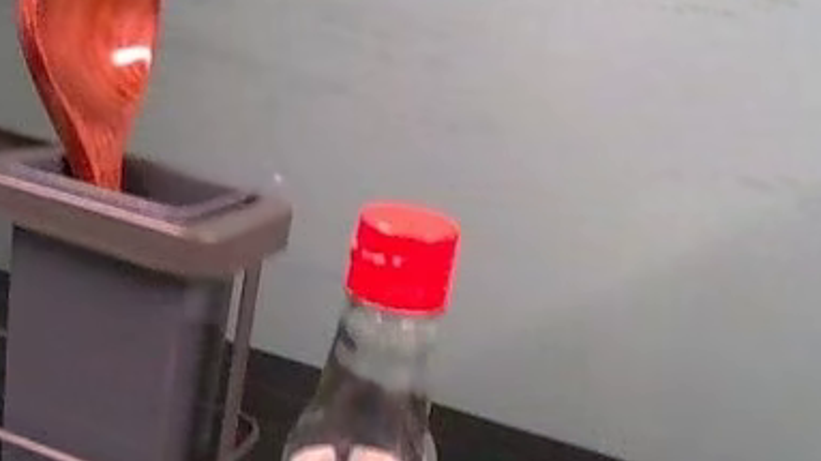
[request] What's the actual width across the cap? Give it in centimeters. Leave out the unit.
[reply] 2.8
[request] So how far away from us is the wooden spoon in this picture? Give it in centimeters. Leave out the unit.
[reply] 27.3
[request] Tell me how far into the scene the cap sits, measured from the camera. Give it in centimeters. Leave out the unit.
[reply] 22.2
